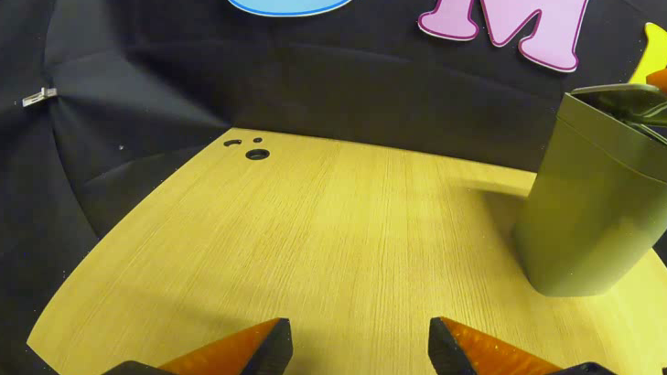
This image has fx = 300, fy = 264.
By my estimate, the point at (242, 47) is 54.7 centimeters from the camera.
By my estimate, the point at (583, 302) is 29.8 centimeters from the camera.
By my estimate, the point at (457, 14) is 41.9 centimeters from the camera.
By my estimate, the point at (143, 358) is 21.6 centimeters from the camera.
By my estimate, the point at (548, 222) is 32.2 centimeters from the camera.
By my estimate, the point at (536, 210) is 36.3 centimeters from the camera.
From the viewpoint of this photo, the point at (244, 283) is 33.9 centimeters away.
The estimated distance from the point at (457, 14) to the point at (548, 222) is 44.0 centimeters.
